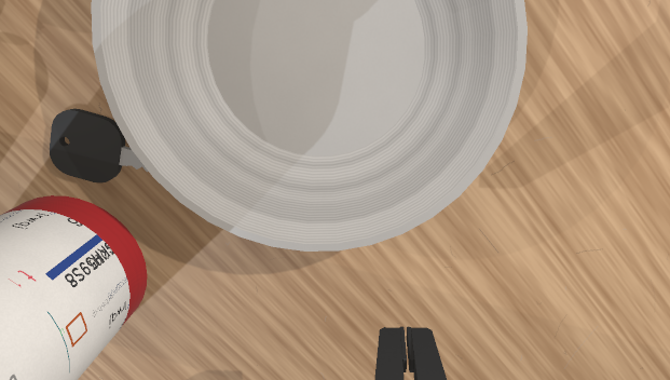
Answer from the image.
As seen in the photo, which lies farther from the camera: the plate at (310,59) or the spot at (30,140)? spot at (30,140)
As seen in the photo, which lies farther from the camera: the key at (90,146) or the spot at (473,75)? key at (90,146)
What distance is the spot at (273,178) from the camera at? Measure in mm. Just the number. 188
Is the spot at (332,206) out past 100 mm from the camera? yes
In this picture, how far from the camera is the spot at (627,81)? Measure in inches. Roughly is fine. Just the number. 7
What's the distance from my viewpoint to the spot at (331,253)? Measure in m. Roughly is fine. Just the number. 0.21
